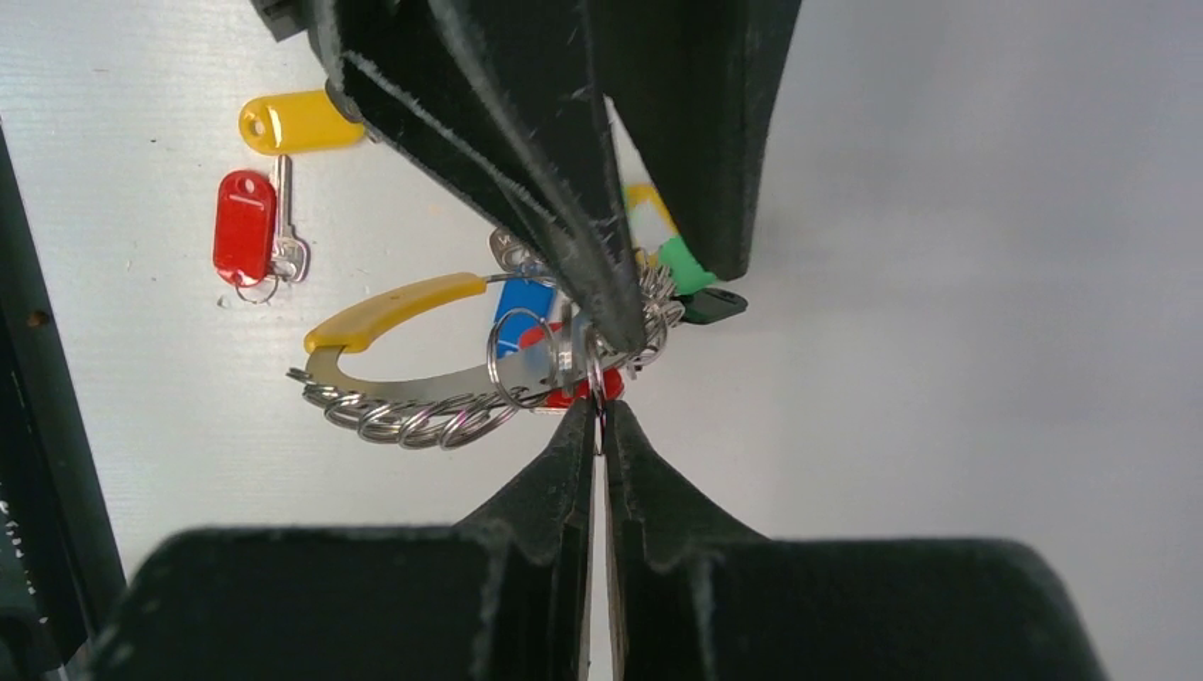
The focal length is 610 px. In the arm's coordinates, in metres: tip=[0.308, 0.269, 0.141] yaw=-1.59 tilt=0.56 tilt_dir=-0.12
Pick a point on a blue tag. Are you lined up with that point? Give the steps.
Blue tag: pixel (524, 294)
Going straight down, the gripper lands at: (581, 281)
Gap right in the image: about -0.025 m
Gap up in the image: about -0.003 m
Image right, in the arm's axes = (cos(yaw), sin(yaw)) = (cos(-1.59), sin(-1.59)) = (-0.019, -1.000)
Image up, in the arm's axes = (-sin(yaw), cos(yaw)) = (1.000, -0.019)
Move = gap right * image right + gap up * image up = -0.025 * (-0.019, -1.000) + (-0.003) * (1.000, -0.019) = (-0.003, 0.025) m
Goal = tip + move = (0.308, 0.269) + (-0.003, 0.025) = (0.305, 0.294) m
Length of the move = sqrt((-0.003)^2 + 0.025^2) = 0.025 m
Lined up (within 0.02 m)? 0.025 >= 0.02, so no
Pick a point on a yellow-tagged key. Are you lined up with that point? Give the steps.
Yellow-tagged key: pixel (290, 124)
Going straight down, the gripper lands at: (581, 281)
Gap right in the image: about -0.114 m
Gap up in the image: about 0.067 m
Image right, in the arm's axes = (cos(yaw), sin(yaw)) = (cos(-1.59), sin(-1.59)) = (-0.019, -1.000)
Image up, in the arm's axes = (-sin(yaw), cos(yaw)) = (1.000, -0.019)
Move = gap right * image right + gap up * image up = -0.114 * (-0.019, -1.000) + 0.067 * (1.000, -0.019) = (0.069, 0.113) m
Goal = tip + move = (0.308, 0.269) + (0.069, 0.113) = (0.377, 0.382) m
Length of the move = sqrt(0.069^2 + 0.113^2) = 0.132 m
Lined up (within 0.02 m)? 0.132 >= 0.02, so no
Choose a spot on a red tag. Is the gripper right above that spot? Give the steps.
Red tag: pixel (244, 233)
Going straight down, the gripper lands at: (581, 281)
Gap right in the image: about -0.139 m
Gap up in the image: about 0.024 m
Image right, in the arm's axes = (cos(yaw), sin(yaw)) = (cos(-1.59), sin(-1.59)) = (-0.019, -1.000)
Image up, in the arm's axes = (-sin(yaw), cos(yaw)) = (1.000, -0.019)
Move = gap right * image right + gap up * image up = -0.139 * (-0.019, -1.000) + 0.024 * (1.000, -0.019) = (0.027, 0.139) m
Goal = tip + move = (0.308, 0.269) + (0.027, 0.139) = (0.335, 0.408) m
Length of the move = sqrt(0.027^2 + 0.139^2) = 0.142 m
Lined up (within 0.02 m)? 0.142 >= 0.02, so no
